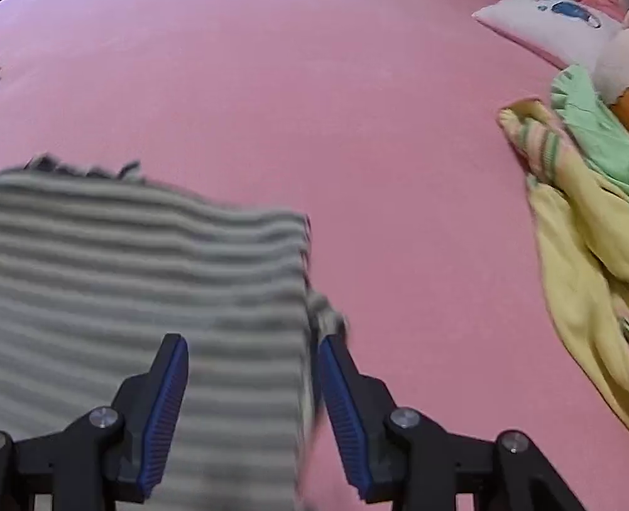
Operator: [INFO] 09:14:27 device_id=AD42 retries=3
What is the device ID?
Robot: The device ID is AD42.
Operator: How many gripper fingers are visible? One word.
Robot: Two
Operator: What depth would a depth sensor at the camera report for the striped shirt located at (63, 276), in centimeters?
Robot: 24.2 cm
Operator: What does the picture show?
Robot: A black two-fingered gripper is over a grey striped garment on a pink surface, with yellow and green cloth items and a white pillow off to the right.
